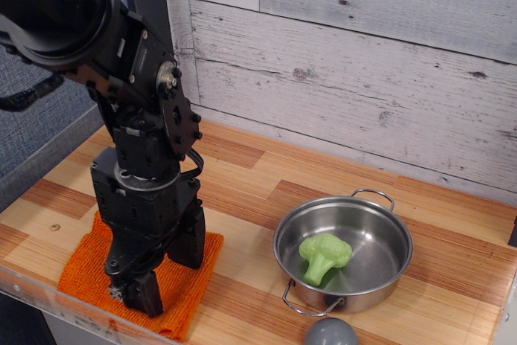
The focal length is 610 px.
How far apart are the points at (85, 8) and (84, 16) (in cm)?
0.3
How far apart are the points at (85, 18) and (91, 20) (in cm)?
0.3
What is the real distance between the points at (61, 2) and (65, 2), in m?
0.003
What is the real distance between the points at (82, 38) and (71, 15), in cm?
1.3
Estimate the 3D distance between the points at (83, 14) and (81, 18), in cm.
0.2
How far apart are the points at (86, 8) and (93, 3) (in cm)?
0.3
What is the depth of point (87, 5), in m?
0.24
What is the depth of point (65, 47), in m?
0.25
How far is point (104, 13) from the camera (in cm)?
24.6
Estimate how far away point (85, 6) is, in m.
0.24
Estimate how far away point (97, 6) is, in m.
0.24
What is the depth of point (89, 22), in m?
0.24
